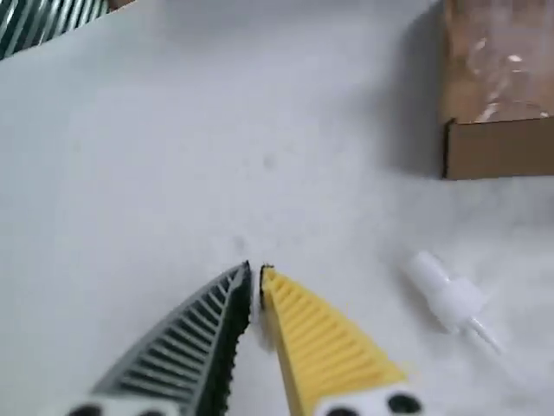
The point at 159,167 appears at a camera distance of 31.6 cm.
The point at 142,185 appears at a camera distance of 31.3 cm.
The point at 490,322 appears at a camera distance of 18.0 cm.
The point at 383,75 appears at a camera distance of 27.8 cm.
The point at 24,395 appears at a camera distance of 25.1 cm.
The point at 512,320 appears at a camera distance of 17.7 cm.
